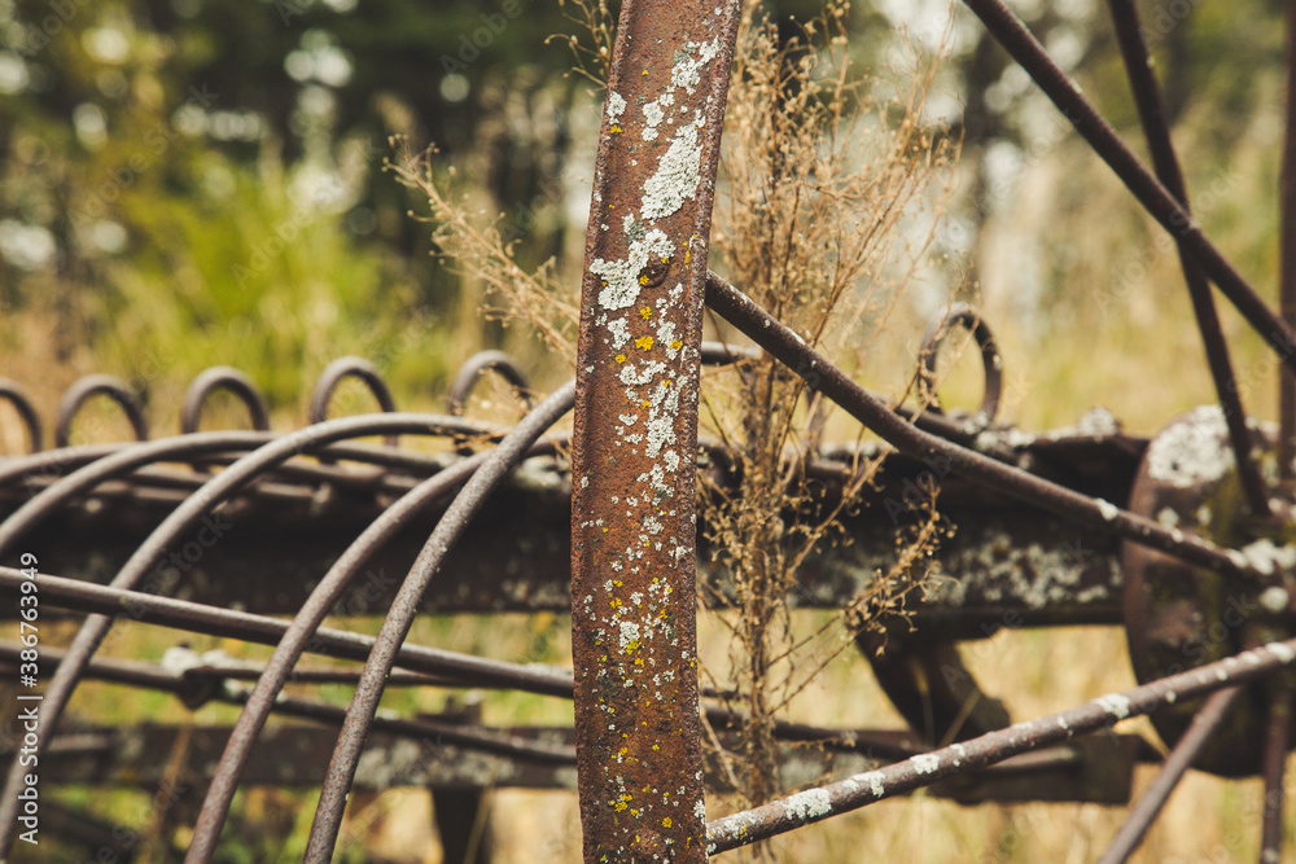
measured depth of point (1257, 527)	97.1 cm
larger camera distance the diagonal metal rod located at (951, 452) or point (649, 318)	the diagonal metal rod located at (951, 452)
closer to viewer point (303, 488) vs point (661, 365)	point (661, 365)
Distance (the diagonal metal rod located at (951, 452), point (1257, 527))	47.2 cm
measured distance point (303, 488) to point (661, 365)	55.5 cm
